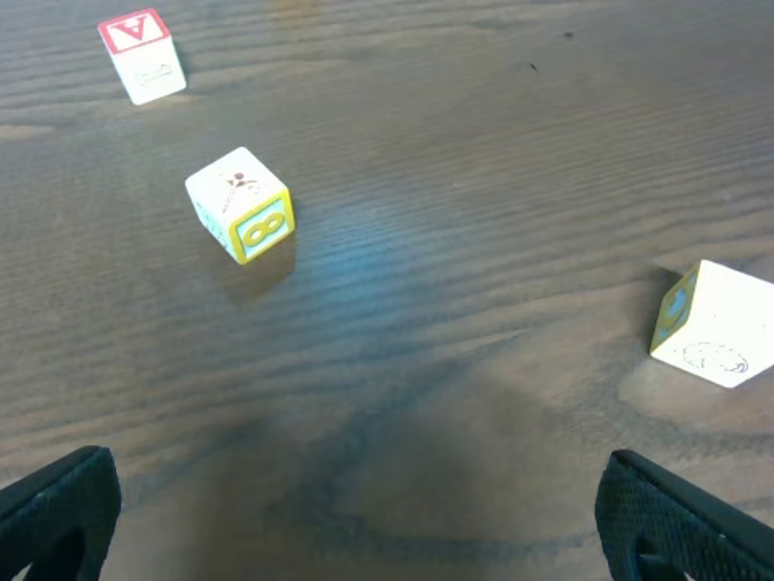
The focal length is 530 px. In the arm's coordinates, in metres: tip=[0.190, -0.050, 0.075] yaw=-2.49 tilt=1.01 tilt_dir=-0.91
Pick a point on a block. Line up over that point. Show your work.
Block: at (131, 33)
Where the gripper would land: (353, 536)
Offset right in the image ≈ -0.112 m
Offset up in the image ≈ 0.223 m
Image right, in the arm's axes = (cos(yaw), sin(yaw)) = (cos(-2.49), sin(-2.49)) = (-0.795, -0.606)
Image up, in the arm's axes = (-sin(yaw), cos(yaw)) = (0.606, -0.795)
Move = offset right × image right + offset up × image up = -0.112 × (-0.795, -0.606) + 0.223 × (0.606, -0.795) = (0.224, -0.109) m
New position = tip + move = (0.190, -0.050) + (0.224, -0.109) = (0.414, -0.159) m
Distance to move = √(0.224² + (-0.109)²) = 0.249 m
Lined up before the move (within 0.02 m)? 0.249 ≥ 0.02, so no
